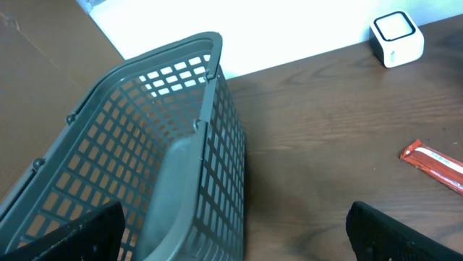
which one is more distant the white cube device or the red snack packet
the white cube device

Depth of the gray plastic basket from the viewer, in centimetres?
49.9 cm

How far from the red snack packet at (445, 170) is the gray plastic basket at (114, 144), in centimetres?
61.2 cm

